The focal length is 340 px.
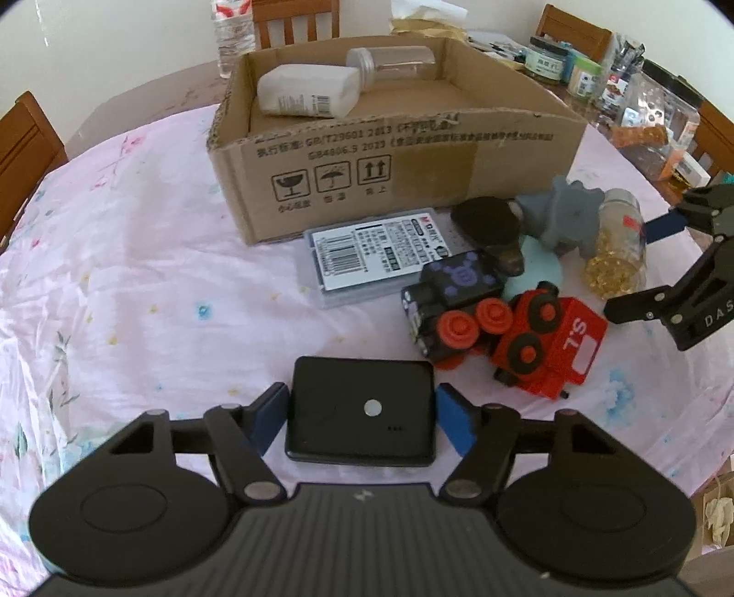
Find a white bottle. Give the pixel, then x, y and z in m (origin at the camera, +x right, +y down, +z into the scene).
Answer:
(308,94), at (-0.049, -0.189, 0.257)

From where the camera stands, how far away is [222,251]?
8.21 inches

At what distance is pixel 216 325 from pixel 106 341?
8.0 centimetres

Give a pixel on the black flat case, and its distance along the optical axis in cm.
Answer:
(360, 420), 14.0 cm

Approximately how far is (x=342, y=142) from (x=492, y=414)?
0.15m

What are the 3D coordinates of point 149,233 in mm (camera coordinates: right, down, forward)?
(-162, -57, 219)

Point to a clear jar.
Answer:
(390, 62)

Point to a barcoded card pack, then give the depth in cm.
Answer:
[376, 255], 19.5 cm

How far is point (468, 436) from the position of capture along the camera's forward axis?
0.10 meters

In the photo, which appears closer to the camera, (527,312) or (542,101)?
(527,312)

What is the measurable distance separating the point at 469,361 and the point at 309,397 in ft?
0.27

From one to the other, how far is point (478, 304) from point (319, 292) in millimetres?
87

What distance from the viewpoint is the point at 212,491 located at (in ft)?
0.18

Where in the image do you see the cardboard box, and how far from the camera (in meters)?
[395,152], 0.177 meters

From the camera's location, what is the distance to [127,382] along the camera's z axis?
0.517ft

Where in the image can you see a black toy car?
[452,306]

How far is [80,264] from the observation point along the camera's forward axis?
203mm

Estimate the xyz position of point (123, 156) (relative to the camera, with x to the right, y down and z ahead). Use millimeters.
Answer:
(-274, -173, 289)

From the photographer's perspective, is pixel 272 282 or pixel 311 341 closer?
pixel 311 341

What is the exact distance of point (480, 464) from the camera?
68mm

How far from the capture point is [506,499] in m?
0.05

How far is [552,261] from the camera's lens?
182 millimetres

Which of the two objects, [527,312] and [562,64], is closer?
[527,312]
